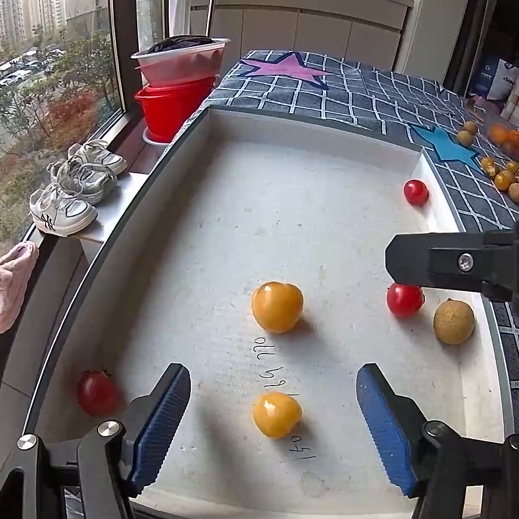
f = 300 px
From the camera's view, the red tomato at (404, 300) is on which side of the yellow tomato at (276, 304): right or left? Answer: right
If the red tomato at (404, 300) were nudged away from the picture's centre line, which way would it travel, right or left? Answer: right
